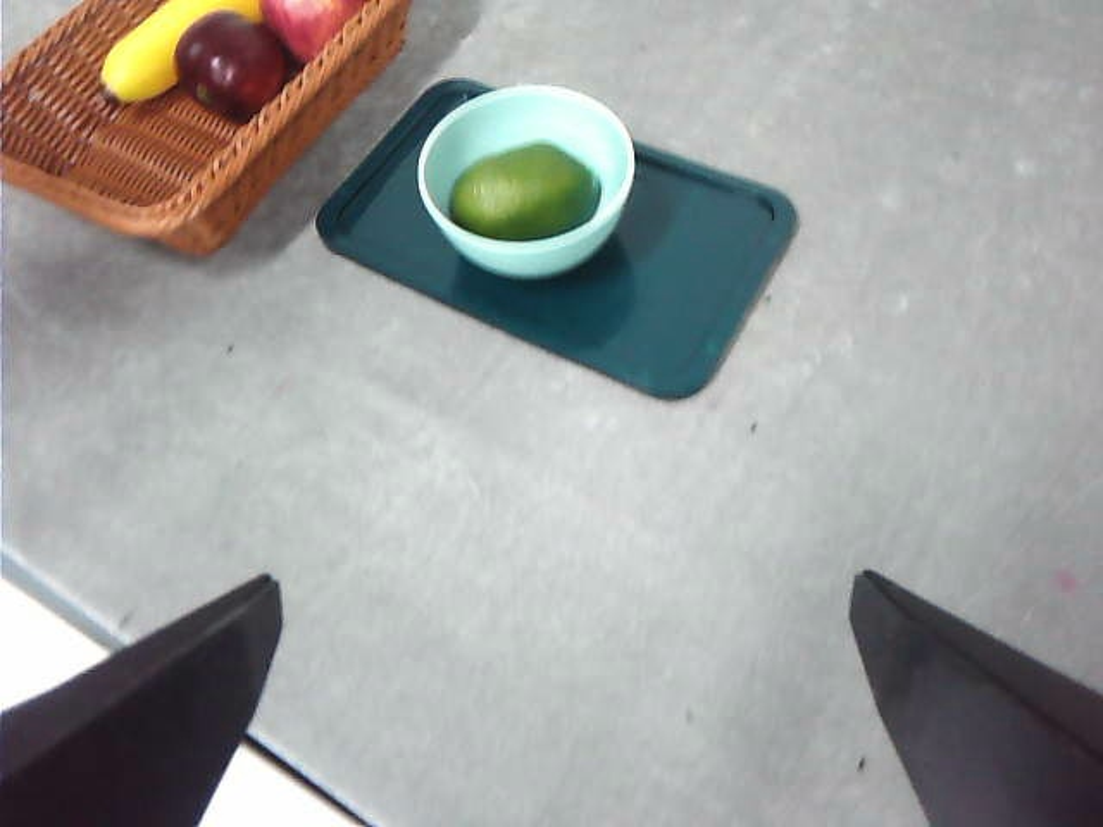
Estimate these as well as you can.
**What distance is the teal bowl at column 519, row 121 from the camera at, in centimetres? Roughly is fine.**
The depth is 46 centimetres.

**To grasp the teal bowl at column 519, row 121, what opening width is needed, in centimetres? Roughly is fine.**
My estimate is 12 centimetres.

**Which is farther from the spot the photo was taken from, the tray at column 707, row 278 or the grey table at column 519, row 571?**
The tray is the more distant one.

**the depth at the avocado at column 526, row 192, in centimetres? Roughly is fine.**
The avocado at column 526, row 192 sits about 43 centimetres away.

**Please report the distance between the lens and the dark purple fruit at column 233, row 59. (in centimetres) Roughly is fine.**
Depth: 48 centimetres.

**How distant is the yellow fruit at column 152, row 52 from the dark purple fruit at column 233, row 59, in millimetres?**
Around 68 millimetres.

